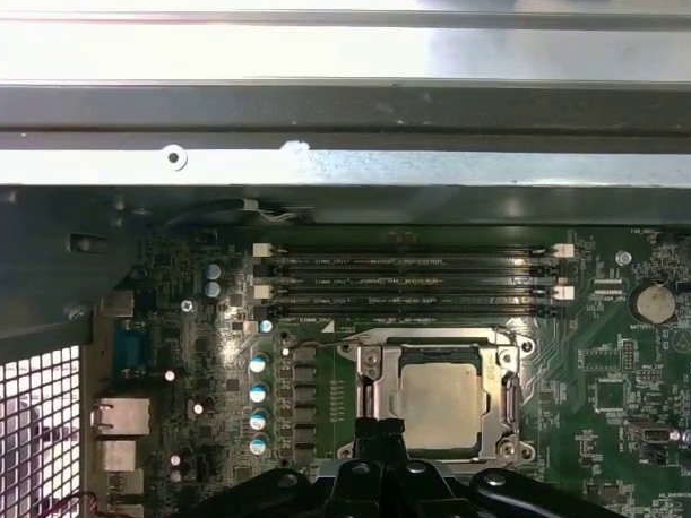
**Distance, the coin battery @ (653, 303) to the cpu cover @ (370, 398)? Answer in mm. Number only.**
153

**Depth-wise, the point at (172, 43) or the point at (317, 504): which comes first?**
point at (317, 504)

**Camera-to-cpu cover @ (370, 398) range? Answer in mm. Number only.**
225

